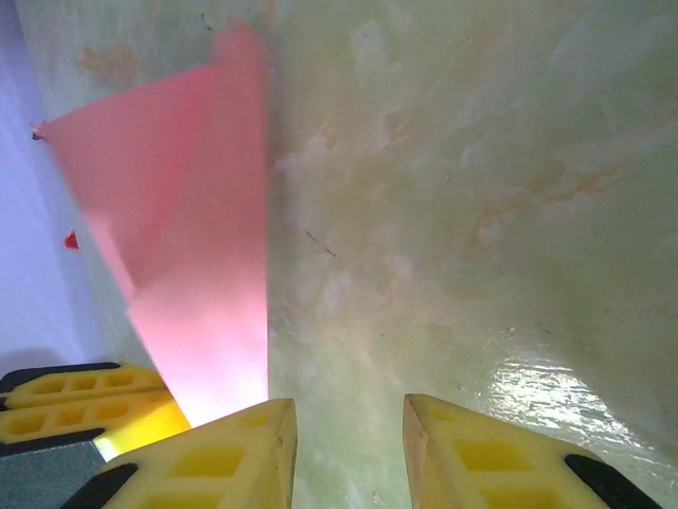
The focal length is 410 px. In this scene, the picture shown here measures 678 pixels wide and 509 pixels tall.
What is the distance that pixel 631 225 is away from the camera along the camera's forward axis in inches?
3.21

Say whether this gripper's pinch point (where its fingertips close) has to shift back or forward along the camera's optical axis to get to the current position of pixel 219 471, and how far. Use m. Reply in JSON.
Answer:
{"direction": "back", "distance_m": 0.020}

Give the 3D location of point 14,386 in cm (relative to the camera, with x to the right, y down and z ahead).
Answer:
(-12.2, 4.9, 15.2)

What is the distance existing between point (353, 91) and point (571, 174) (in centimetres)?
7.1

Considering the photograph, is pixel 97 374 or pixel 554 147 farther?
pixel 97 374

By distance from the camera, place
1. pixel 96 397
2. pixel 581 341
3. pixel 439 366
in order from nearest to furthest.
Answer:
1. pixel 581 341
2. pixel 439 366
3. pixel 96 397

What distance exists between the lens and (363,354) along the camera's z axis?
0.500ft

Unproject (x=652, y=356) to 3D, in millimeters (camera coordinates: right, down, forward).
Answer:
(63, 21, 83)

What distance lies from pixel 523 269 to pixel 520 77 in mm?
44

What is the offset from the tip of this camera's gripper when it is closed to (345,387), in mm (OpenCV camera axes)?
(0, 16, 72)

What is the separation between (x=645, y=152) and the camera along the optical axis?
0.077m

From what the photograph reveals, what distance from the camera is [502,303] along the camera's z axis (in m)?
0.106

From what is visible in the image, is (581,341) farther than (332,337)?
No

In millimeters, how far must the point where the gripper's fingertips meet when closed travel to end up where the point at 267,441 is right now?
27

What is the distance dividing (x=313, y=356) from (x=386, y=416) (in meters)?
0.043

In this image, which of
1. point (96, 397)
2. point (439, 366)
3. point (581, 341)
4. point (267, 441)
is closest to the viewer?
point (267, 441)

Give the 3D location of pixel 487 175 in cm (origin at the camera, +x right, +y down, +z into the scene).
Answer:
(3.6, -2.0, 10.2)

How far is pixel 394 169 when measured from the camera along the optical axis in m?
0.124

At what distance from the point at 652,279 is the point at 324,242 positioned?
0.102 meters

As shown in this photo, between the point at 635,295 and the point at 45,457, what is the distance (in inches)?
6.30

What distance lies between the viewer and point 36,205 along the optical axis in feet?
2.023

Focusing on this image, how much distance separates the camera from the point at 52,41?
17.28 inches

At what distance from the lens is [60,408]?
14.2 cm

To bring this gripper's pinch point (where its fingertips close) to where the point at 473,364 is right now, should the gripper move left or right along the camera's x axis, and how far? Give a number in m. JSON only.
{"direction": "right", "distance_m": 0.035}

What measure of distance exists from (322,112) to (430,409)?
0.103 meters

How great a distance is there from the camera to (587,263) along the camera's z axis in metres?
0.089
